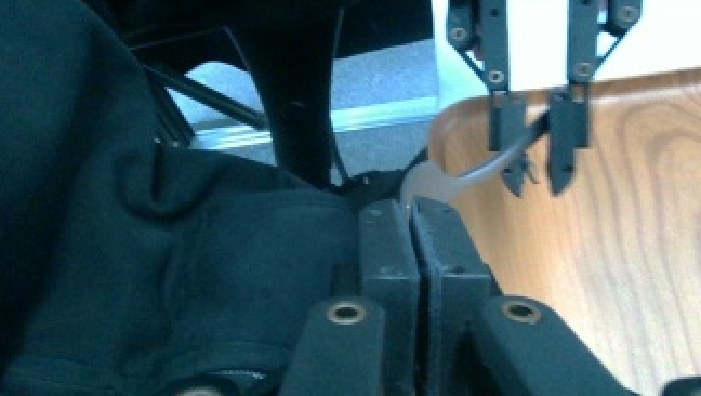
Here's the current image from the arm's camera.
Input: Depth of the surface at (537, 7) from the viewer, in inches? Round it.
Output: The depth is 15 inches.
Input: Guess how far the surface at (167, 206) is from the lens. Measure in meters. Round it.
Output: 0.27 meters or so.
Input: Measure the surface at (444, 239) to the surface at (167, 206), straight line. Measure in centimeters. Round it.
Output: Around 22 centimeters, point to point.
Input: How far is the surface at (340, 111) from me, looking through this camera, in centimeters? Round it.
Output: That's 183 centimeters.
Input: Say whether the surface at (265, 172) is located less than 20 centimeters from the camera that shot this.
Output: No
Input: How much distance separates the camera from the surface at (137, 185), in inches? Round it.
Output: 10 inches, roughly.
